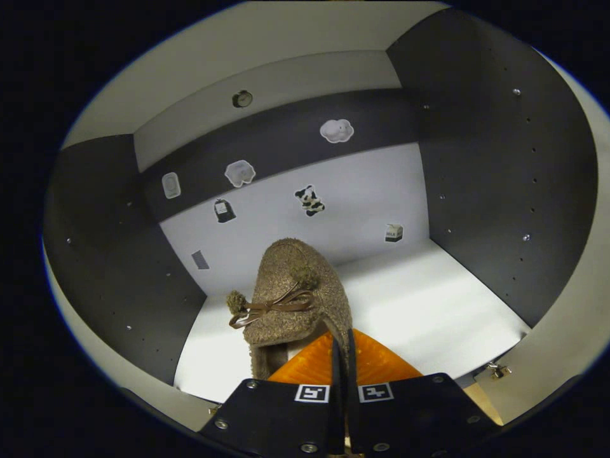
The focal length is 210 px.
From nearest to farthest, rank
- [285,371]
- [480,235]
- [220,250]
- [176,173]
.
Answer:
[285,371] → [480,235] → [176,173] → [220,250]

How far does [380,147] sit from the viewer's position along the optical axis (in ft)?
0.99

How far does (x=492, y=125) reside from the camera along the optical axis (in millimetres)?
98

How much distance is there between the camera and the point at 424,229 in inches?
14.45

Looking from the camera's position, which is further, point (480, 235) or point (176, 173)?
point (176, 173)

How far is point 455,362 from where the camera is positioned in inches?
5.04

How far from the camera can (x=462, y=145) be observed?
0.520 ft

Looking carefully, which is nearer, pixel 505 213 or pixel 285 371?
pixel 285 371

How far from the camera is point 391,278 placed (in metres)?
0.31

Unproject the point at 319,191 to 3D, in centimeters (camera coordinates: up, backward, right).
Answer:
(7.3, -34.4, 2.5)

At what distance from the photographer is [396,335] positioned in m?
0.20

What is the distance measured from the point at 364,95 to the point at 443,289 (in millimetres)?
376

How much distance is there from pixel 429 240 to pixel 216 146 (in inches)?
18.27

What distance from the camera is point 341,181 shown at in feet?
1.10

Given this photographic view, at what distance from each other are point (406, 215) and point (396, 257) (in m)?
0.10

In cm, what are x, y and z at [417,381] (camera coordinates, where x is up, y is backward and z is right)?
(-7.3, -5.2, 4.3)

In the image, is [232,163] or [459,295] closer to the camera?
[459,295]

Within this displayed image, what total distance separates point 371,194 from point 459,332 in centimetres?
29.0

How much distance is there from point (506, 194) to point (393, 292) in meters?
0.23

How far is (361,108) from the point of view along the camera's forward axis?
270 mm

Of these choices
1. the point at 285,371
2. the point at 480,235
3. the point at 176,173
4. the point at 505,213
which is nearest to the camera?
the point at 285,371

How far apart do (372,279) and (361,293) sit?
0.132 feet

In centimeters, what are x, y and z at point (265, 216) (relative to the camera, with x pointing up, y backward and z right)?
(2.5, -36.3, -7.3)
